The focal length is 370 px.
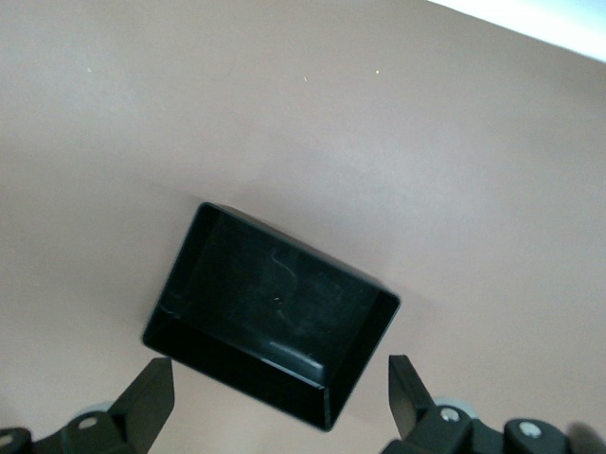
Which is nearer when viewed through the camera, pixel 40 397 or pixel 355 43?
pixel 355 43

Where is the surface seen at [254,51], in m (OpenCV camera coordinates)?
(-0.084, -0.292, 0.600)

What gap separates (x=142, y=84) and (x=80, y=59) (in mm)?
117

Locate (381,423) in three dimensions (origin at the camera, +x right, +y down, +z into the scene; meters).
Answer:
(0.136, 0.350, 0.653)

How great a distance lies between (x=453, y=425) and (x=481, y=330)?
60.0 centimetres

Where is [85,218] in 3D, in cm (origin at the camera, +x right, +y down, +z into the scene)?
(-39.1, -1.7, 64.7)

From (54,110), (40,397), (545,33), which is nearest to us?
(545,33)

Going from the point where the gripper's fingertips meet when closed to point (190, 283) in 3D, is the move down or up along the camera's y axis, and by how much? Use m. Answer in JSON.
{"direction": "down", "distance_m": 0.036}

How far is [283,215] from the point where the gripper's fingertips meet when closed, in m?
0.471

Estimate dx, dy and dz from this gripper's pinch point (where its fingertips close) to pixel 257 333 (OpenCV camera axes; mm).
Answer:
(-74, 126, 482)

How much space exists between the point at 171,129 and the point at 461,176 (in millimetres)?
492

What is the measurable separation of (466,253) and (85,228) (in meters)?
0.664

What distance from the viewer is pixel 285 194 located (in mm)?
623

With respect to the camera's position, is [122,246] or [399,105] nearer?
[399,105]

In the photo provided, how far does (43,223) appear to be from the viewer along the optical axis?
0.652m

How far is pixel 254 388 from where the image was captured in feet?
1.862

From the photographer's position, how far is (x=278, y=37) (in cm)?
59.6

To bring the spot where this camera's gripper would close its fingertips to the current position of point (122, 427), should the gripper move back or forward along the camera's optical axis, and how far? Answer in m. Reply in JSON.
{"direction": "back", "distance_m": 0.053}

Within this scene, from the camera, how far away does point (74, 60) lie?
0.619 m

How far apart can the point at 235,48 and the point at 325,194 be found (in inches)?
11.14

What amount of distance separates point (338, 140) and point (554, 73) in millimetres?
355

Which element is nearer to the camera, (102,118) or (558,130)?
(558,130)

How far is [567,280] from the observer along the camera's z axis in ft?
1.993

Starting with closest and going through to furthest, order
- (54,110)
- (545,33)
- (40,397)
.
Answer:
(545,33) → (54,110) → (40,397)

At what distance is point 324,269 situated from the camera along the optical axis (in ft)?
2.049

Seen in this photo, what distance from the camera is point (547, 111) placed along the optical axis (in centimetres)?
58.1

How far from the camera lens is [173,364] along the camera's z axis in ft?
2.174
